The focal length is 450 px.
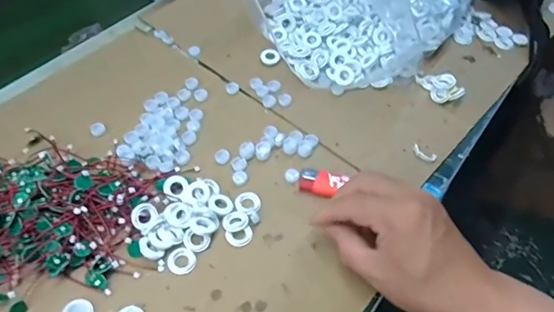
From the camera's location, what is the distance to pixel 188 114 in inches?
18.87

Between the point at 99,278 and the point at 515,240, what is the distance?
1.196 meters

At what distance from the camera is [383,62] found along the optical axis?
537mm

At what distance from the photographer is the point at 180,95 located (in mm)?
497

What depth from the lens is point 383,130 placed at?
48.3cm

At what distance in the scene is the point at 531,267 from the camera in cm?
120.3

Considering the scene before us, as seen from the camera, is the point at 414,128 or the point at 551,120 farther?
the point at 551,120

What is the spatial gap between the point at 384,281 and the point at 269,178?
148 millimetres

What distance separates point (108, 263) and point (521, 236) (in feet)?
3.940

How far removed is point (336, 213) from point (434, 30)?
32.0cm

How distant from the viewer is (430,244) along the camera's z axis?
0.324 meters

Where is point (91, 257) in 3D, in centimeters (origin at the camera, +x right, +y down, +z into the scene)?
(-15.3, 8.3, 37.2)

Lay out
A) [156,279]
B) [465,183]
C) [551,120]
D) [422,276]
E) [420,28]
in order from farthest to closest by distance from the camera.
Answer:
1. [465,183]
2. [551,120]
3. [420,28]
4. [156,279]
5. [422,276]

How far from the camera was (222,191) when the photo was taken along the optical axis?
42.8cm

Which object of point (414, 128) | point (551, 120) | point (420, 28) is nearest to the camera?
point (414, 128)

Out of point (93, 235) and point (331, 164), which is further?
point (331, 164)

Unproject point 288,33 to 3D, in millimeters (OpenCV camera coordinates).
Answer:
(14, -153, 563)

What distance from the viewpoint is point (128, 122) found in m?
0.472

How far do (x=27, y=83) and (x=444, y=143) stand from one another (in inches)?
17.80

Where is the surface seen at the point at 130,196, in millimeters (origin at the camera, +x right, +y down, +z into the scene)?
(-130, 37, 405)

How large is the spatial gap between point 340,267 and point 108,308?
0.190m

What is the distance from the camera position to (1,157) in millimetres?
440

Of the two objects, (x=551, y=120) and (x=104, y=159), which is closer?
(x=104, y=159)
